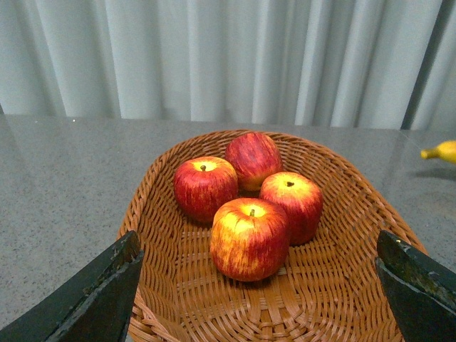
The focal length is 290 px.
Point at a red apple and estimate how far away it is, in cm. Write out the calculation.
Pixel: (204, 179)
Edge pixels: (180, 207), (227, 162)
Apparent size = √((227 - 180)² + (207 - 162)²) = 65 px
Actual size ≈ 7.1 cm
Depth = focal length · actual size / apparent size = 290 · 7.1 / 65 = 31.7 cm
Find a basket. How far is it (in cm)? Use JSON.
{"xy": [325, 296], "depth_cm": 24.3}
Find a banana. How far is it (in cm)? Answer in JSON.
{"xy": [444, 151], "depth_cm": 41.2}
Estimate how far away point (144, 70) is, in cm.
61.6
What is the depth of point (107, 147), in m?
0.528
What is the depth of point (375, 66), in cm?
60.9
